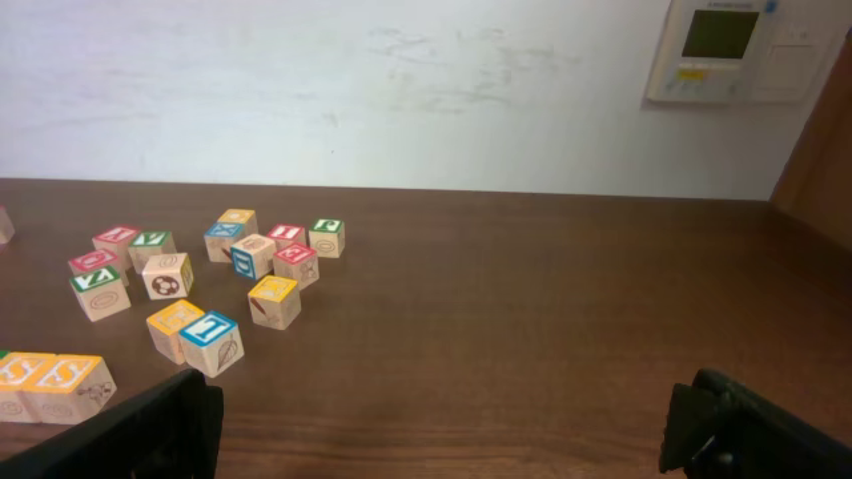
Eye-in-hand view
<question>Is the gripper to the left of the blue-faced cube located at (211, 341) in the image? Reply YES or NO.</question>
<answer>NO</answer>
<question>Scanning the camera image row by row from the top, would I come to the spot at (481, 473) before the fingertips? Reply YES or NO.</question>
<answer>NO.</answer>
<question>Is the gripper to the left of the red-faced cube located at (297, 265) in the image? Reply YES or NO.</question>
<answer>NO</answer>
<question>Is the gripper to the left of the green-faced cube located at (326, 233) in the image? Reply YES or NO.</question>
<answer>NO</answer>
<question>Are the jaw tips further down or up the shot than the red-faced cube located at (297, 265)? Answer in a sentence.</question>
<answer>In the shot, the jaw tips appear further down.</answer>
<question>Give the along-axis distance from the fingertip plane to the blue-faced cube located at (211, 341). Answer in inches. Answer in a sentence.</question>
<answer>The remaining forward travel before the fingers are even with the blue-faced cube located at (211, 341) is 6.7 inches.</answer>
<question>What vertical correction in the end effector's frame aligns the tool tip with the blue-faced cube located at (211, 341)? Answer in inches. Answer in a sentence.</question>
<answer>The up/down move of the end effector in its own frame that lines it up with the blue-faced cube located at (211, 341) is 4.7 inches down.</answer>
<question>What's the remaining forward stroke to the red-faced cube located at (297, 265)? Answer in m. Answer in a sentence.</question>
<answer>Measured along the approach axis, the fingertips are short of the red-faced cube located at (297, 265) by 0.275 metres.</answer>
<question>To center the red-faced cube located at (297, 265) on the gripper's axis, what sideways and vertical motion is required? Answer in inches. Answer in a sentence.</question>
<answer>Aligning the claw with the red-faced cube located at (297, 265) in gripper coordinates takes 4.5 inches left and 4.5 inches down.</answer>
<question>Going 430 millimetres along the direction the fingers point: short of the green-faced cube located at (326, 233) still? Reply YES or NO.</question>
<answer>NO</answer>
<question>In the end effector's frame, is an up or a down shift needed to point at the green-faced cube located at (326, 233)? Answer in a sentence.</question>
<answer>In the end effector's frame, the vertical direction toward the green-faced cube located at (326, 233) is down.</answer>
